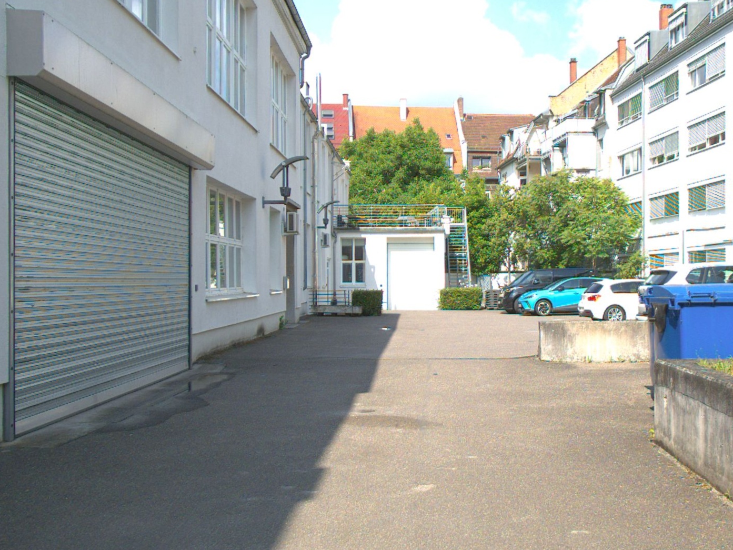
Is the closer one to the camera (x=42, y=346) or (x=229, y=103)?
(x=42, y=346)

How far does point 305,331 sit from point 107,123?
12.9 meters

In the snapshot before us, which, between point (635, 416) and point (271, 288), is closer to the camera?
point (635, 416)

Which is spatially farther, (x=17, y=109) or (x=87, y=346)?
(x=87, y=346)

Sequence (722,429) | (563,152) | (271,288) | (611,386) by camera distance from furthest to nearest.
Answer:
1. (563,152)
2. (271,288)
3. (611,386)
4. (722,429)

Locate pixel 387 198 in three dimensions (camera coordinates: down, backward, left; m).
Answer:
(-6.07, -70.39, -1.75)

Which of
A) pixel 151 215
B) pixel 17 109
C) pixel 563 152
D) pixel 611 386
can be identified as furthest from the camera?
pixel 563 152

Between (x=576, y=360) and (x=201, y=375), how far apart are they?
637 centimetres

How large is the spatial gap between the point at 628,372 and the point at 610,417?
4.20 meters

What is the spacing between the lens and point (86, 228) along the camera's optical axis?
9.94 meters

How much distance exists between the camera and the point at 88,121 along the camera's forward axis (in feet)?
32.3

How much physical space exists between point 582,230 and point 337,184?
1421cm

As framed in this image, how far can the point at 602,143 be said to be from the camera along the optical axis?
183ft

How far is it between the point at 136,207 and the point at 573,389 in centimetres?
630

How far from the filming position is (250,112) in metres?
20.6

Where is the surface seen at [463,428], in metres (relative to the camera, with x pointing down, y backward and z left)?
(1.47, -8.46, -0.98)

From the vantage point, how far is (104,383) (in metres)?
10.4

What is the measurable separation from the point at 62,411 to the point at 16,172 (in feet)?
8.35

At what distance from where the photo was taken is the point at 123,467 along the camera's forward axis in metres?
6.95

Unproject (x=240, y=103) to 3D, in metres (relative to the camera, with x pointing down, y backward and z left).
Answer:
(-3.88, -20.40, 3.00)

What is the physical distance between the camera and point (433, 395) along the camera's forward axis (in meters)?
11.0

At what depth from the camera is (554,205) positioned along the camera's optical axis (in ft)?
168

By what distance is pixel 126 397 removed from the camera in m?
11.1
